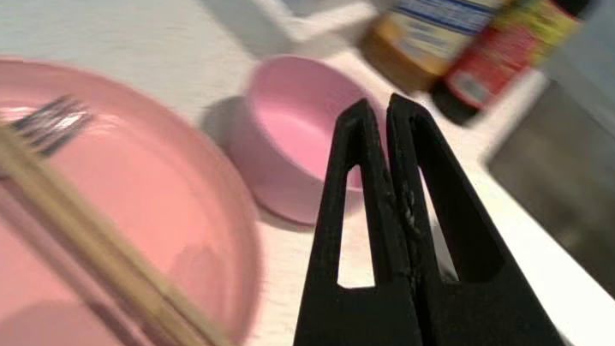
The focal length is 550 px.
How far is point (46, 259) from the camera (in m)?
0.25
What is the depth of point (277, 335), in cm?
30.0
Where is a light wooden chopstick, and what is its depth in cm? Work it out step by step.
Location: (170, 316)
Edges: (83, 255), (113, 225)
Apparent size = √((113 - 83)² + (255 - 225)²) = 42 px
Real size ≈ 1.8 cm
Depth = focal length × real size / apparent size = 550 × 1.8 / 42 = 23.6 cm
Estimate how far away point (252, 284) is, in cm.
28.6
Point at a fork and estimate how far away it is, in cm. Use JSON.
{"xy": [49, 126], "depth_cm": 28.5}
